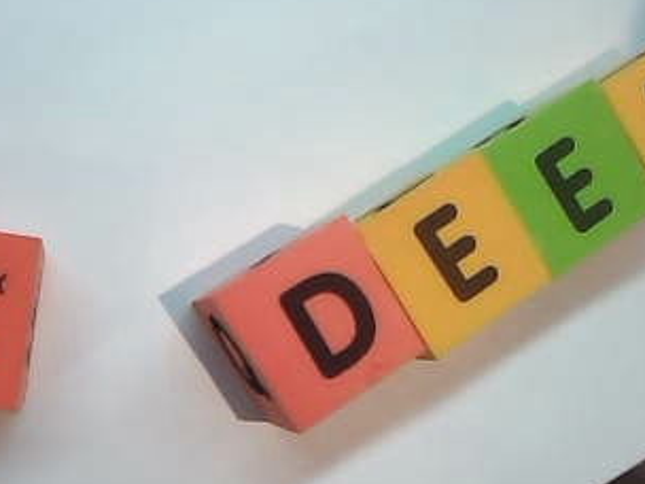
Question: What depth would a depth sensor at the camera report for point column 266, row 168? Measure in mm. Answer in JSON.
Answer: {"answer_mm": 349}

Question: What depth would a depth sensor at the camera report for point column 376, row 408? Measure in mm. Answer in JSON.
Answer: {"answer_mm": 351}

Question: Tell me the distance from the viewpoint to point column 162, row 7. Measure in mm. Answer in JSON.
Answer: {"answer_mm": 344}

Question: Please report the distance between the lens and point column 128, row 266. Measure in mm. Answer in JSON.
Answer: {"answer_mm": 334}

